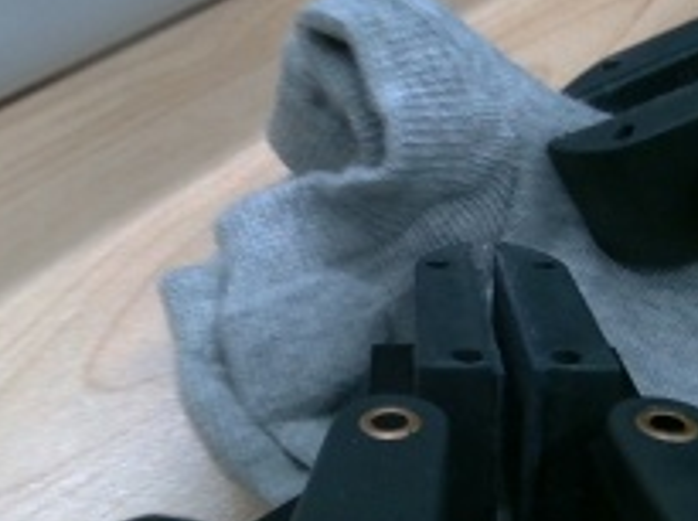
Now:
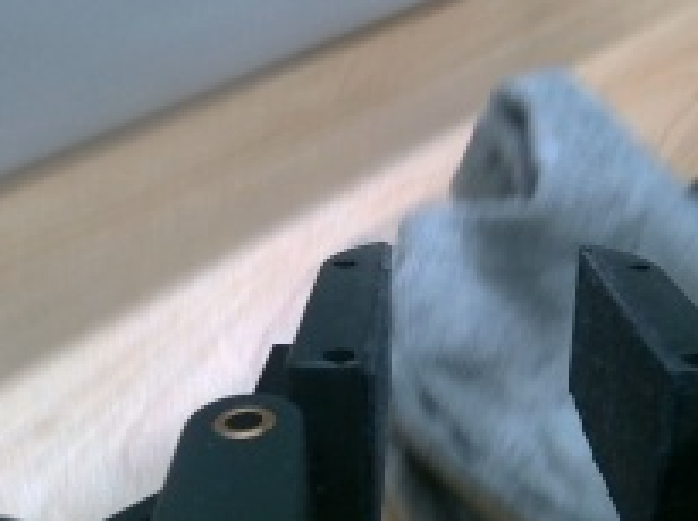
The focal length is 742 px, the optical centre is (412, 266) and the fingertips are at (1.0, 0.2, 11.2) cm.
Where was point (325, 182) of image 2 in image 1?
[190, 158]
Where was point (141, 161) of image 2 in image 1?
out of view
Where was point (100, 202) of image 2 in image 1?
out of view
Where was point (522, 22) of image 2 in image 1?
out of view
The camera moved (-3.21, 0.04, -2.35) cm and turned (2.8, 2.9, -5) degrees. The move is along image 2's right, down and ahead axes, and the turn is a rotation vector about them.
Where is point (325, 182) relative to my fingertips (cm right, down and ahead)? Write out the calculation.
Match in image 1: (190, 158)
Lens distortion: small
With the camera's turn undone = (190, 158) rotated by (-2.8, -2.9, 5) degrees = (159, 173)
Shift in x = 159 - 325 = -166 px
Pixels from centre = 159 - 412 = -253 px
Depth = (focal length * move right - pixels from centre * move ahead) / shift = (742 * (-3.21) - (-253) * (-2.35)) / (-166) = (-2381.82 - 594.55) / (-166) = -2976.37 / (-166) = 17.9 cm
Right of the camera = (x - centre x) * depth / focal length = (325 - 412) * 17.9 / 742 = -2.1 cm
Down from the camera = (y - centre y) * depth / focal length = (182 - 266) * 17.9 / 742 = -2.0 cm
From the fingertips = (right, down, depth) - fingertips = (-2.1, -2.0, 17.9) - (1.0, 0.2, 11.2) = (-3.1, -2.2, 6.7) cm
Between the fingers? no
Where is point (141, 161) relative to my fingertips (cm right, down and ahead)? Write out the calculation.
Match in image 1: out of view, so can't triangulate
Depth by eye ~ 17.2 cm
Right of the camera = (x - centre x) * depth / focal length = (141 - 412) * 17.2 / 742 = -6.3 cm
Down from the camera = (y - centre y) * depth / focal length = (161 - 266) * 17.2 / 742 = -2.4 cm
From the fingertips = (right, down, depth) - fingertips = (-6.3, -2.4, 17.2) - (1.0, 0.2, 11.2) = (-7.3, -2.6, 6.0) cm
Between the fingers? no
